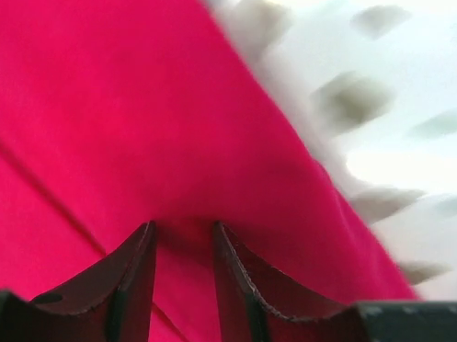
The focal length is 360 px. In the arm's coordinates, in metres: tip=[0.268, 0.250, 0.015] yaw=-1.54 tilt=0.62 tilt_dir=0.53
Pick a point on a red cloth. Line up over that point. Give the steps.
Red cloth: pixel (84, 82)
Spot straight below the gripper: (194, 218)
Offset right in the image ≈ -0.047 m
Offset up in the image ≈ 0.058 m
Image right, in the arm's axes = (cos(yaw), sin(yaw)) = (cos(-1.54), sin(-1.54)) = (0.031, -1.000)
Image up, in the arm's axes = (-sin(yaw), cos(yaw)) = (1.000, 0.031)
Move = offset right × image right + offset up × image up = -0.047 × (0.031, -1.000) + 0.058 × (1.000, 0.031) = (0.057, 0.049) m
Target = tip + move = (0.268, 0.250) + (0.057, 0.049) = (0.325, 0.299) m
Distance to move = √(0.057² + 0.049²) = 0.075 m
Lined up before moving (within 0.02 m)? 0.075 ≥ 0.02, so no
